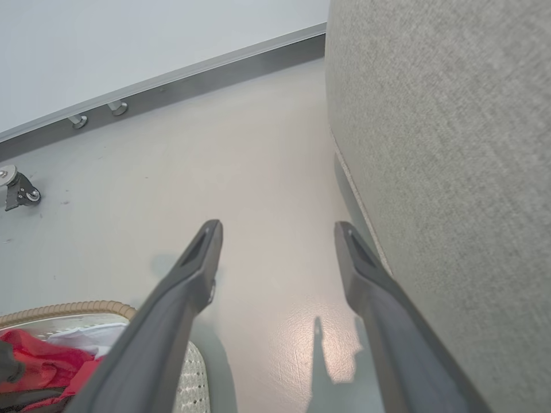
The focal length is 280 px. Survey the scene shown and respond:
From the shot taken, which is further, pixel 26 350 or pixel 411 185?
pixel 26 350

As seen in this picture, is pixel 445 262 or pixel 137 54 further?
pixel 137 54

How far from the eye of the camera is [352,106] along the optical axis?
219 mm

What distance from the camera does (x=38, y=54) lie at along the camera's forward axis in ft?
1.443

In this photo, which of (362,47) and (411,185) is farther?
(362,47)

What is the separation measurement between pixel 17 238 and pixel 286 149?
54.0 centimetres

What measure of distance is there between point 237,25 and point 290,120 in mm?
182

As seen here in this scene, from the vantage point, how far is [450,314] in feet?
0.477

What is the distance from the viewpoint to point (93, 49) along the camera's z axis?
1.487 feet

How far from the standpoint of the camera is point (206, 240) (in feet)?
0.306

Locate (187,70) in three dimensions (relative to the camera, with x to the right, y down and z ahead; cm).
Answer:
(-16.5, -25.6, 52.2)

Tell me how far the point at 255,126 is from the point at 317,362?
0.394 meters

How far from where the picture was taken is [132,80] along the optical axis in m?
0.515

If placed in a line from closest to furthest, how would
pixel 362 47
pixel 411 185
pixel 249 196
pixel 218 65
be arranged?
pixel 411 185, pixel 362 47, pixel 249 196, pixel 218 65

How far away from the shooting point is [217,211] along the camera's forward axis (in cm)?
45.1

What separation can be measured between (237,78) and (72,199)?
41.3 cm

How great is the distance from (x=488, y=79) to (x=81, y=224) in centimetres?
58.9

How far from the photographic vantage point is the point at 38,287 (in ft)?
1.482

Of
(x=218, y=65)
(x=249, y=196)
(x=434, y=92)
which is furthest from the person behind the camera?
(x=218, y=65)

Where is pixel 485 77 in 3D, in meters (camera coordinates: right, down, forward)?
(0.079, -0.049, 0.105)

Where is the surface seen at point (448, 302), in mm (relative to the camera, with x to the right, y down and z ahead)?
(89, 49, 145)

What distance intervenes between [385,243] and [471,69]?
0.478ft

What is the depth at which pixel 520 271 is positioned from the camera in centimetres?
9.9
